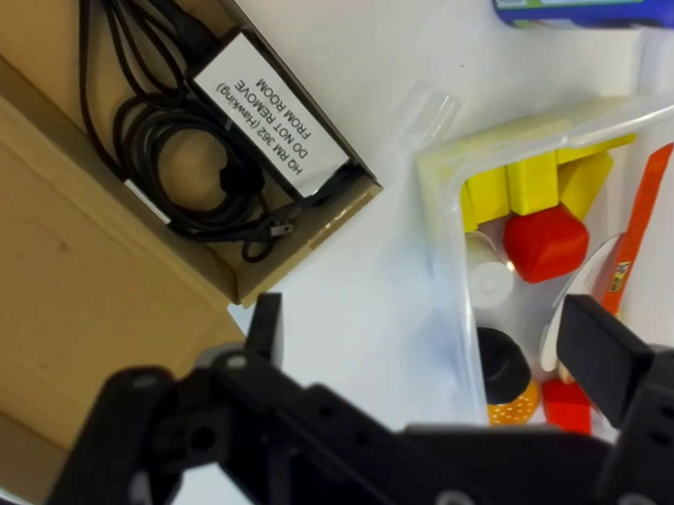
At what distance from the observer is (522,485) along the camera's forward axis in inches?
3.29

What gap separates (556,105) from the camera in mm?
408

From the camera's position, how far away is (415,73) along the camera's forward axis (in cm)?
37.5

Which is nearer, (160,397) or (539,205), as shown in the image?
(160,397)

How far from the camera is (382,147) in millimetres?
388

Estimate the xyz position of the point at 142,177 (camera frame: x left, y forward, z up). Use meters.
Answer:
(0.122, 0.318, 0.047)

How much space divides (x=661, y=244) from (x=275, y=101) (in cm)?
37.7

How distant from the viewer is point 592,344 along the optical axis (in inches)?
5.62

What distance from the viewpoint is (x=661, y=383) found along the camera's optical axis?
109 mm

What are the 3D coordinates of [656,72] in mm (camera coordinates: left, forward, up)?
(-250, 412, 141)

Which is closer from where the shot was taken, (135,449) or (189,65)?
(135,449)

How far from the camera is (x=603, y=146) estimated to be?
0.389 metres

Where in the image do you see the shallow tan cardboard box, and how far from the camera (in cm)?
(31,35), 30.2 cm

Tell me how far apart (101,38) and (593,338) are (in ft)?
1.015

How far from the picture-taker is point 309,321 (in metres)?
0.437

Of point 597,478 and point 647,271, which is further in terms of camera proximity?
point 647,271

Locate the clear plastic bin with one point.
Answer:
(606, 126)

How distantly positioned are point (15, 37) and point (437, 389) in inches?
16.99

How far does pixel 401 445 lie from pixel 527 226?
35.5 centimetres
